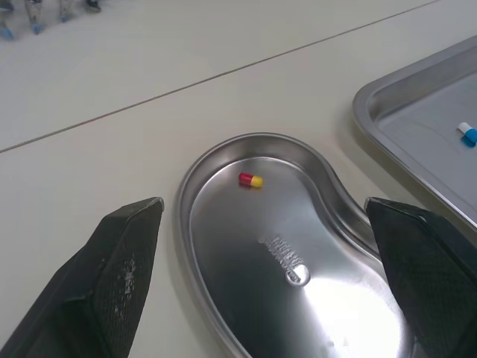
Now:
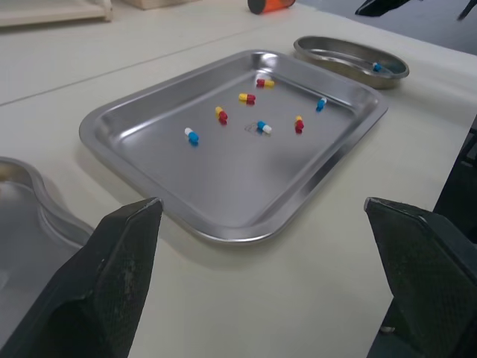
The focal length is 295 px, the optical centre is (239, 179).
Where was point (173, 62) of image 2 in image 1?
[418, 20]
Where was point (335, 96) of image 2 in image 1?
out of view
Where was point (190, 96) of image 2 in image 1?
[458, 74]
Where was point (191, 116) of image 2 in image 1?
[462, 104]
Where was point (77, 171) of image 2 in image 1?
[347, 158]
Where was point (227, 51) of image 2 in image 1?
out of view
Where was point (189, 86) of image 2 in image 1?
[463, 62]
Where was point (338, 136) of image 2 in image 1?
out of view
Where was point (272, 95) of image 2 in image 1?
out of view
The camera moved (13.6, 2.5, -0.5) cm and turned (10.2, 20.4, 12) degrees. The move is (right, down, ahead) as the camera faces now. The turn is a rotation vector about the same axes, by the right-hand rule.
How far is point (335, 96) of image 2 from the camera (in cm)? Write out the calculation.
Match in image 1: out of view, so can't triangulate
Depth ~ 38.2 cm
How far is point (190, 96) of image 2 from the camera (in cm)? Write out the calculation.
Match in image 1: (458, 74)
Lens distortion: small
Without the rotation = (458, 74) rotated by (-10.2, -20.4, -12) degrees = (304, 117)
Disparity in x = 304 - 190 = 114 px
Pixels from centre = 304 - 239 = 65 px
Depth = (focal length * move right - pixels from centre * move ahead) / disparity = (295 * 13.6 - 65 * (-0.5)) / 114 = (4012 - (-32.5)) / 114 = 4044.5 / 114 = 35.5 cm
